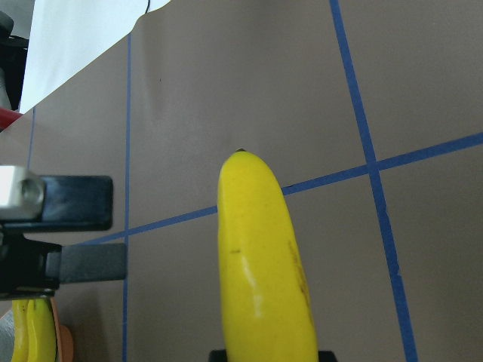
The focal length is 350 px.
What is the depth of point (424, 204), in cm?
31.6
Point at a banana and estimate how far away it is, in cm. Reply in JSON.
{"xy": [267, 318], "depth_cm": 11.3}
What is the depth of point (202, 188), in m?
0.487
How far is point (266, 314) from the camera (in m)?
0.114
